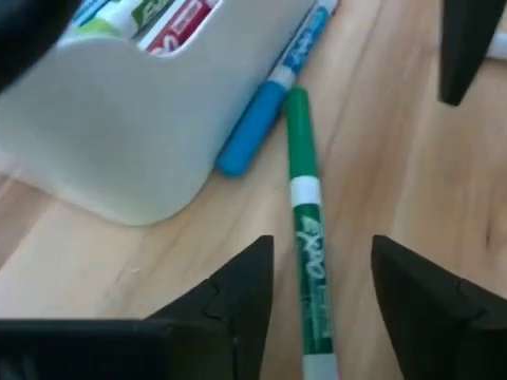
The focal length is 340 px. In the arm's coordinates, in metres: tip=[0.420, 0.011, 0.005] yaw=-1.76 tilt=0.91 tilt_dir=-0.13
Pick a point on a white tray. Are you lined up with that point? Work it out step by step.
White tray: pixel (133, 137)
Spot straight below the gripper: (325, 262)
Gap right in the image ≈ -0.051 m
Gap up in the image ≈ 0.020 m
Image right, in the arm's axes = (cos(yaw), sin(yaw)) = (cos(-1.76), sin(-1.76)) = (-0.188, -0.982)
Image up, in the arm's axes = (-sin(yaw), cos(yaw)) = (0.982, -0.188)
Move = gap right × image right + gap up × image up = -0.051 × (-0.188, -0.982) + 0.020 × (0.982, -0.188) = (0.029, 0.046) m
Target = tip + move = (0.420, 0.011) + (0.029, 0.046) = (0.449, 0.057) m
Length of the move = √(0.029² + 0.046²) = 0.054 m
Lined up (within 0.02 m)? 0.054 ≥ 0.02, so no
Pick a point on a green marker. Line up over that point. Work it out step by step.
Green marker: pixel (306, 228)
Spot straight below the gripper: (325, 262)
Gap right in the image ≈ -0.006 m
Gap up in the image ≈ 0.012 m
Image right, in the arm's axes = (cos(yaw), sin(yaw)) = (cos(-1.76), sin(-1.76)) = (-0.188, -0.982)
Image up, in the arm's axes = (-sin(yaw), cos(yaw)) = (0.982, -0.188)
Move = gap right × image right + gap up × image up = -0.006 × (-0.188, -0.982) + 0.012 × (0.982, -0.188) = (0.013, 0.004) m
Target = tip + move = (0.420, 0.011) + (0.013, 0.004) = (0.433, 0.015) m
Length of the move = √(0.013² + 0.004²) = 0.014 m
Lined up before the move (within 0.02 m)? 0.014 < 0.02, so yes
